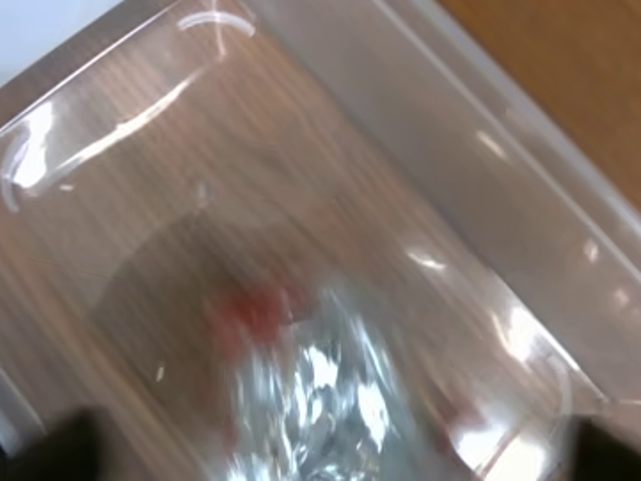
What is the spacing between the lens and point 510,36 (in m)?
0.299

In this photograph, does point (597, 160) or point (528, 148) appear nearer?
point (528, 148)

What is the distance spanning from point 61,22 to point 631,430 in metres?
0.311

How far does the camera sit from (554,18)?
302 mm

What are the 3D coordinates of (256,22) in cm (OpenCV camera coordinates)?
(-3.3, -11.2, 29.5)

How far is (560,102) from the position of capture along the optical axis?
29.4cm

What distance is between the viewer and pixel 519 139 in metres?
0.194

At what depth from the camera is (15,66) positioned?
0.260m

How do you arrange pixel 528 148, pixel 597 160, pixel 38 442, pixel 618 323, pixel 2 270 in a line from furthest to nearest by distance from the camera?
pixel 597 160 → pixel 2 270 → pixel 618 323 → pixel 528 148 → pixel 38 442

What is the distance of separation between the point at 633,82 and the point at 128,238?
26.9cm

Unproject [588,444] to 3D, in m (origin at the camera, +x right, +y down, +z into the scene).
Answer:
(0.040, 0.030, 0.084)

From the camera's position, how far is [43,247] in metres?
0.271

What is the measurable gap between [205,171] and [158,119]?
3.5 centimetres

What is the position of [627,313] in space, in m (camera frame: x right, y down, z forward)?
(0.112, 0.026, 0.205)

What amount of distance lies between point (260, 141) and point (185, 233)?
58mm

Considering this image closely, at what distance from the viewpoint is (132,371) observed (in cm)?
26.2

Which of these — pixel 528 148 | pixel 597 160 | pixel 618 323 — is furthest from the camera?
pixel 597 160

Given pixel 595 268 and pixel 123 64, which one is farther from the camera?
pixel 123 64

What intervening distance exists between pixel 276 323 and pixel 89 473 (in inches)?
7.18

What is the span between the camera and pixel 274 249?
0.902ft

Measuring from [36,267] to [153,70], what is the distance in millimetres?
110

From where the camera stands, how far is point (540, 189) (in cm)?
20.2

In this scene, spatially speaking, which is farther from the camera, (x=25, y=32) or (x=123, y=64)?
(x=123, y=64)
